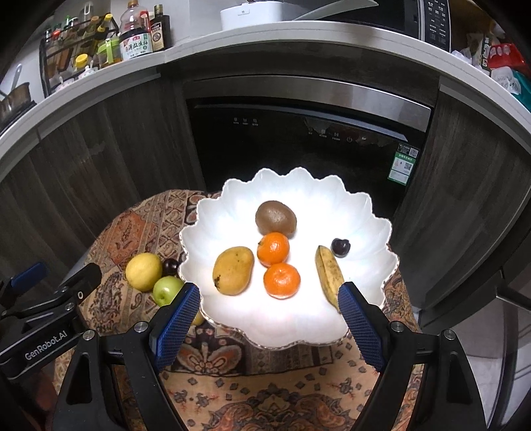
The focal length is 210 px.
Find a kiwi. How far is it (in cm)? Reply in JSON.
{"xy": [273, 216], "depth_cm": 29.3}
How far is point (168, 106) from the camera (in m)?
0.469
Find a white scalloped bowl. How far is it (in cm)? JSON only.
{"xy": [329, 213], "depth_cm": 33.0}
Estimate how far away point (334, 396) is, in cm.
16.6
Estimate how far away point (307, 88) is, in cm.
31.9
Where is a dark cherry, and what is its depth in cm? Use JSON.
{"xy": [340, 247], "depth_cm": 28.2}
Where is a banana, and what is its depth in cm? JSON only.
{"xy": [331, 277], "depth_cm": 24.3}
